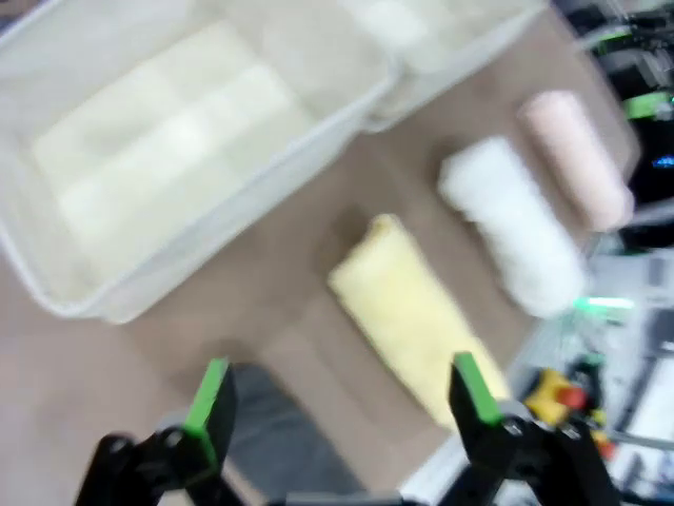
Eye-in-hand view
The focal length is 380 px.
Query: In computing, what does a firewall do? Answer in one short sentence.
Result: It monitors network traffic and blocks what its rules don't allow.
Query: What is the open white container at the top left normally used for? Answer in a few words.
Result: Holding or storing things
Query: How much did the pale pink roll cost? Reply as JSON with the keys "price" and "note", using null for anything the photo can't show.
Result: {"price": null, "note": "The photo can't show what it cost."}
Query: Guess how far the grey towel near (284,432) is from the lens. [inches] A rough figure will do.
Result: 10
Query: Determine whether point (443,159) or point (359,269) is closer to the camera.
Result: point (359,269)
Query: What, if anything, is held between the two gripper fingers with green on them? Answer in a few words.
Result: Nothing, it looks empty
